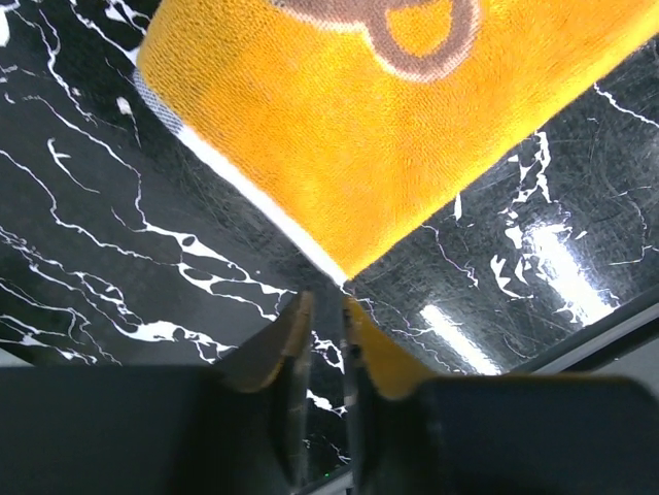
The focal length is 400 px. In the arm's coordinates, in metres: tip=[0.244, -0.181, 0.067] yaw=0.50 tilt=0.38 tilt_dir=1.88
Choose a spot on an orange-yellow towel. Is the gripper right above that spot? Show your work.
Orange-yellow towel: at (348, 113)
Going straight down, the gripper lands at: (322, 273)
Offset right in the image ≈ 0.009 m
Offset up in the image ≈ 0.062 m
Image right, in the arm's axes = (cos(yaw), sin(yaw)) = (cos(0.50), sin(0.50)) = (0.878, 0.479)
Image up, in the arm's axes = (-sin(yaw), cos(yaw)) = (-0.479, 0.878)
Move = offset right * image right + offset up * image up = 0.009 * (0.878, 0.479) + 0.062 * (-0.479, 0.878) = (-0.022, 0.059) m
New position = tip + move = (0.244, -0.181) + (-0.022, 0.059) = (0.222, -0.122) m
Distance to move = sqrt((-0.022)^2 + 0.059^2) = 0.063 m
Lined up (within 0.02 m)? 0.063 >= 0.02, so no
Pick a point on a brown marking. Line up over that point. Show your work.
Brown marking: at (372, 21)
Going straight down, the gripper lands at: (322, 273)
Offset right in the image ≈ 0.016 m
Offset up in the image ≈ 0.092 m
Image right, in the arm's axes = (cos(yaw), sin(yaw)) = (cos(0.50), sin(0.50)) = (0.878, 0.479)
Image up, in the arm's axes = (-sin(yaw), cos(yaw)) = (-0.479, 0.878)
Move = offset right * image right + offset up * image up = 0.016 * (0.878, 0.479) + 0.092 * (-0.479, 0.878) = (-0.030, 0.088) m
New position = tip + move = (0.244, -0.181) + (-0.030, 0.088) = (0.214, -0.093) m
Distance to move = sqrt((-0.030)^2 + 0.088^2) = 0.093 m
Lined up before moving (within 0.02 m)? 0.093 >= 0.02, so no
